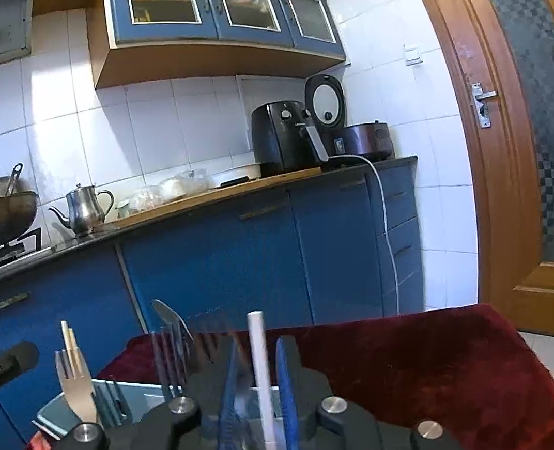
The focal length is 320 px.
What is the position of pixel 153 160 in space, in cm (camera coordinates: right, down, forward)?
(-46.1, -25.3, 112.5)

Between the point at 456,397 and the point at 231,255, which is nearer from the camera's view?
the point at 456,397

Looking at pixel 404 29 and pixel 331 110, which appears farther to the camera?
pixel 331 110

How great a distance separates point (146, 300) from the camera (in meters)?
0.608

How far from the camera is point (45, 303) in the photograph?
46.9 centimetres

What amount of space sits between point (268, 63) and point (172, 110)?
474 millimetres

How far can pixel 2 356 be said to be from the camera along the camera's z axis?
0.436ft

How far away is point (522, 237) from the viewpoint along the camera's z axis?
1002mm

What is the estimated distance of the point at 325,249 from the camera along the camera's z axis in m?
0.959

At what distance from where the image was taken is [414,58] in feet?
3.838

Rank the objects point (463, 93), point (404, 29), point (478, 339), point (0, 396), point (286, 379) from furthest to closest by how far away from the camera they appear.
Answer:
1. point (404, 29)
2. point (463, 93)
3. point (0, 396)
4. point (478, 339)
5. point (286, 379)

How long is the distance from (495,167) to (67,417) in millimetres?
1402

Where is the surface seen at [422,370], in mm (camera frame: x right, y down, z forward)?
(157, 146, 282)

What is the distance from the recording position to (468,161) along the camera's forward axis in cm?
113.9

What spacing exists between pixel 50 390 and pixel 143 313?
27.0cm

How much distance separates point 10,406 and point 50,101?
98.9 cm

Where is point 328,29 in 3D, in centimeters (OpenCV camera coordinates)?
(26.5, -97.0, 133.6)

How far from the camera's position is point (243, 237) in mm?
767

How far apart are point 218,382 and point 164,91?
4.250 ft

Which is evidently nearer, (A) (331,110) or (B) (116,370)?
(B) (116,370)

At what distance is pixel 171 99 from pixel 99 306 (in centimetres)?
92.7

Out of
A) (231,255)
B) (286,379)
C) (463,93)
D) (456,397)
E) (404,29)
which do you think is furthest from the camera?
(404,29)

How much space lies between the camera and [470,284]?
4.102ft
